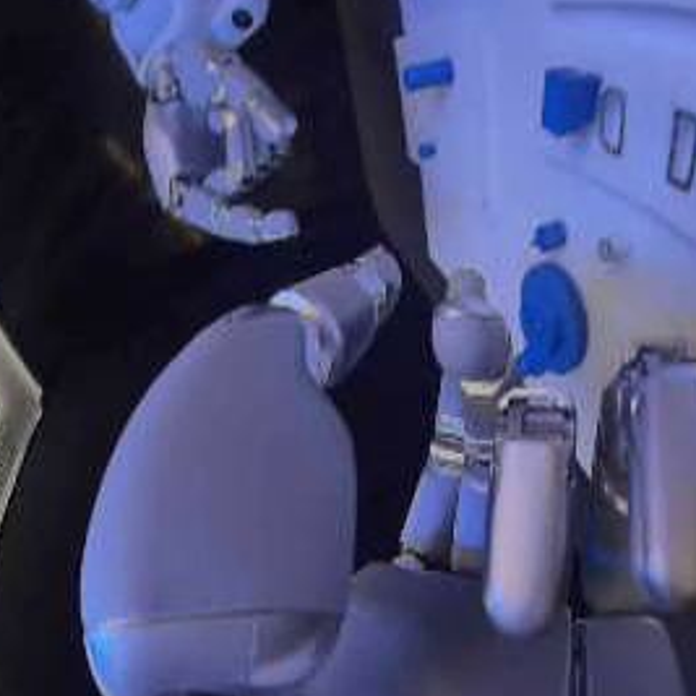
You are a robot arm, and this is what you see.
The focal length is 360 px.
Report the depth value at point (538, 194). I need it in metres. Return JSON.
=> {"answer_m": 0.193}
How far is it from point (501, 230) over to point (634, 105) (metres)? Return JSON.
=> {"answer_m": 0.153}
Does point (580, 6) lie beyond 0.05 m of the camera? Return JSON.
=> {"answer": true}
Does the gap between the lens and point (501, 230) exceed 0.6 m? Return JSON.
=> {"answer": false}
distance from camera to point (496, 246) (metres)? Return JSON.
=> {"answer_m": 0.269}
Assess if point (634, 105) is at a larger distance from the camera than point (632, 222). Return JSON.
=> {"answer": false}
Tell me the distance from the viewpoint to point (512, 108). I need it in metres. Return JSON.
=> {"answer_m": 0.185}
